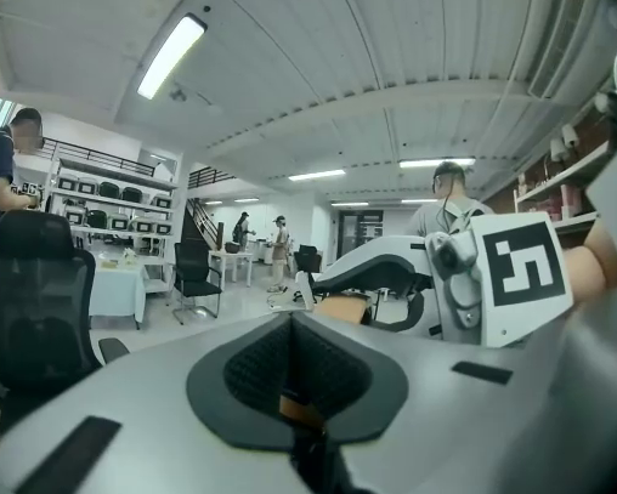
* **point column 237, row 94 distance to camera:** 164 centimetres
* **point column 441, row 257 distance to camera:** 13 centimetres
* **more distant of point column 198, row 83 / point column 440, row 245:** point column 198, row 83
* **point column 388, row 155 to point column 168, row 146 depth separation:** 73 centimetres
